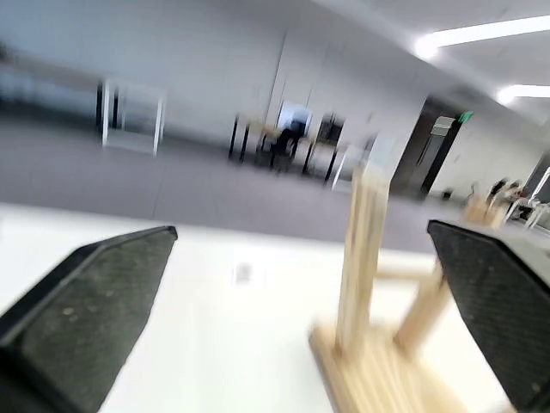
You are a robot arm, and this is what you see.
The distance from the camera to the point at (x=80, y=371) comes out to 4.9 centimetres.
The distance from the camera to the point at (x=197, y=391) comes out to 26.4 centimetres.
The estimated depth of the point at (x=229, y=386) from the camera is 28.0 centimetres.
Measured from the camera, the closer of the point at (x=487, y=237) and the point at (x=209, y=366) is the point at (x=487, y=237).
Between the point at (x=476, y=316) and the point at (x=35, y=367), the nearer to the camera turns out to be the point at (x=35, y=367).
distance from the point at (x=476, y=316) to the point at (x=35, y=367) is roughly 9.7 centimetres
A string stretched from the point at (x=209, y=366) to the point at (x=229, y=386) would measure 3.2 centimetres.
